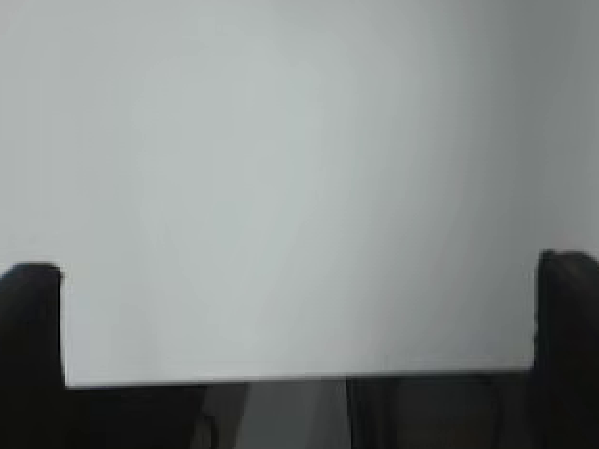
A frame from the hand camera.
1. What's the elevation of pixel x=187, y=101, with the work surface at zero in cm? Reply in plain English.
It's 0.0 centimetres up.
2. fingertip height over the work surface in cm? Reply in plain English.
I'd estimate 16.0 centimetres.
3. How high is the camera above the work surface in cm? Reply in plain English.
The camera is at 26.6 centimetres.
